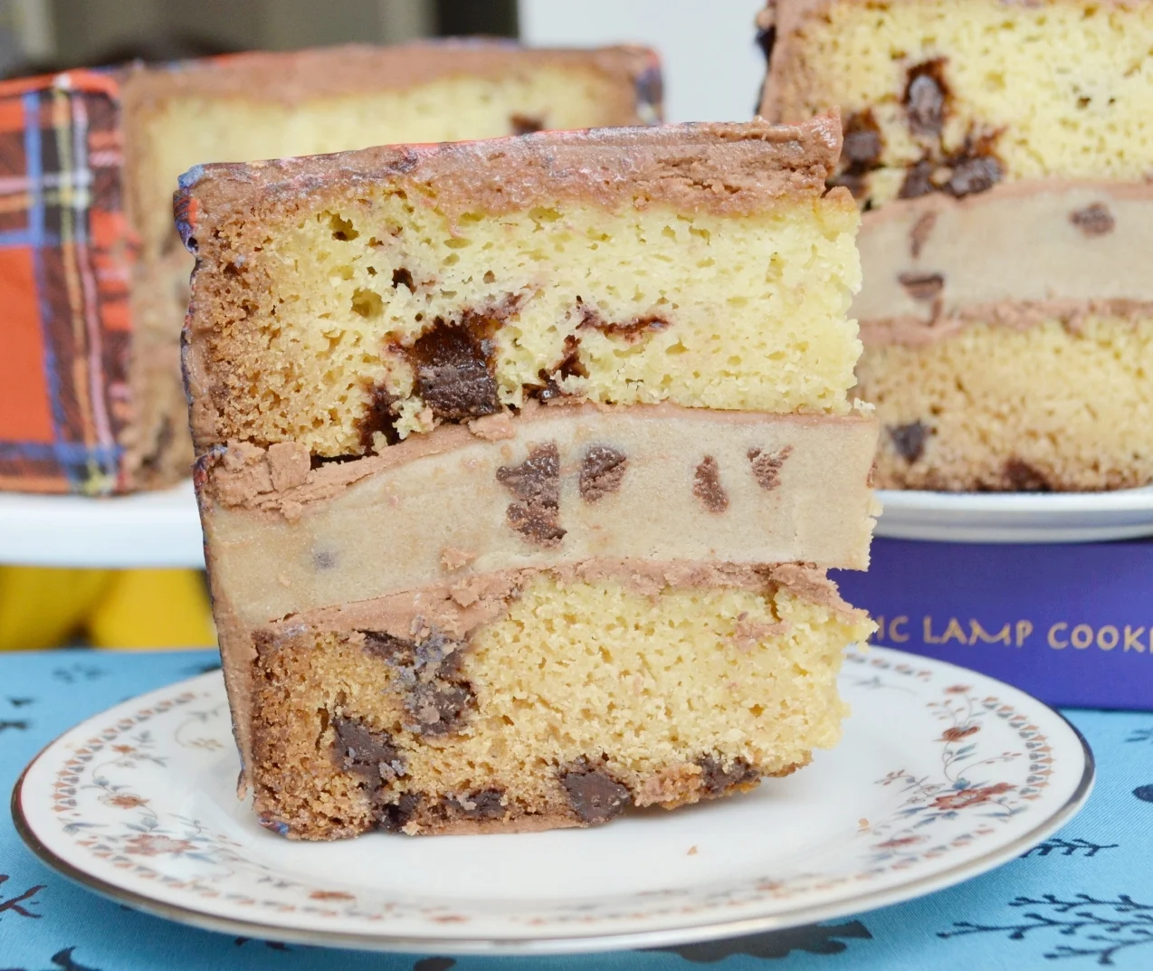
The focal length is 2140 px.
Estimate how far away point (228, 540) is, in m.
0.337
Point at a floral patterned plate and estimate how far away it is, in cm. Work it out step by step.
Pixel: (569, 890)
Edge pixels: (37, 850), (1086, 794)
Size in the image = sqrt((1086 - 37)^2 + (850 - 794)^2) = 1050 px
True size: about 16.2 cm
Depth = focal length * true size / size in the image = 2140 * 16.2 / 1050 = 33.0 cm
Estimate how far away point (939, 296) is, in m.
0.424
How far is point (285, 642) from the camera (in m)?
0.343
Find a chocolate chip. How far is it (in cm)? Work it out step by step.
Pixel: (427, 680)
Edge pixels: (383, 631), (459, 727)
Size in the image = sqrt((459 - 383)^2 + (727 - 631)^2) = 122 px
True size: about 2.0 cm
Depth = focal length * true size / size in the image = 2140 * 2.0 / 122 = 35.1 cm
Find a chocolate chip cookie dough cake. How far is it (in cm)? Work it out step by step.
Pixel: (529, 471)
Edge pixels: (396, 828), (651, 130)
Size in the image = sqrt((651 - 396)^2 + (828 - 130)^2) = 743 px
True size: about 11.9 cm
Depth = focal length * true size / size in the image = 2140 * 11.9 / 743 = 34.3 cm
